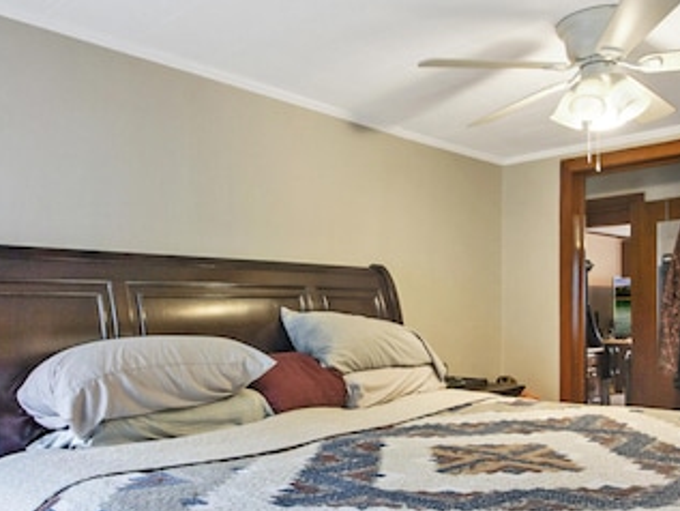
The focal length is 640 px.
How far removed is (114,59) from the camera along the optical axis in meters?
2.69

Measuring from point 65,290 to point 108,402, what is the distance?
61cm

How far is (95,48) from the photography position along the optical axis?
2.64m

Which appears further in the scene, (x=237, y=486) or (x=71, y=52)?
(x=71, y=52)

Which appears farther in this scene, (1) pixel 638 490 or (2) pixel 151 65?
(2) pixel 151 65

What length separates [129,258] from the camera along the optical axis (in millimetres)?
2568

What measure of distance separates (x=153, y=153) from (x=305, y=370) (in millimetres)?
1119

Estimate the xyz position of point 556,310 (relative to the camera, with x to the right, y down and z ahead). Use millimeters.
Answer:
(1477, 383, 4238)

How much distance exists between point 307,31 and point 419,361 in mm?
1491

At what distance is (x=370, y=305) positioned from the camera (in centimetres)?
339

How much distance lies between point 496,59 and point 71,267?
193cm

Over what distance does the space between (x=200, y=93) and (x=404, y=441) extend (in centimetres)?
185

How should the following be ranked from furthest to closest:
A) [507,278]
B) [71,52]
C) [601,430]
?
1. [507,278]
2. [71,52]
3. [601,430]

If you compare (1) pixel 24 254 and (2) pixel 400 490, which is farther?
(1) pixel 24 254

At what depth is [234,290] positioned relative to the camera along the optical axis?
2.84m

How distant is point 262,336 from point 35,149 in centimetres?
115

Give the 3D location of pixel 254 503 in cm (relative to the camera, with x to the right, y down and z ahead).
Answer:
(-17, 51, 126)

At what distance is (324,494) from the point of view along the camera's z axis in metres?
1.32

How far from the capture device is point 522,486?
136 cm

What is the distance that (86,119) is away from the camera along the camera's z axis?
2.58m

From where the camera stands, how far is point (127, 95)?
8.89 ft

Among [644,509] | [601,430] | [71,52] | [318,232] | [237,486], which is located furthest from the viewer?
[318,232]

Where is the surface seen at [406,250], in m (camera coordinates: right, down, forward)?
(0.41, -0.02, 3.85)
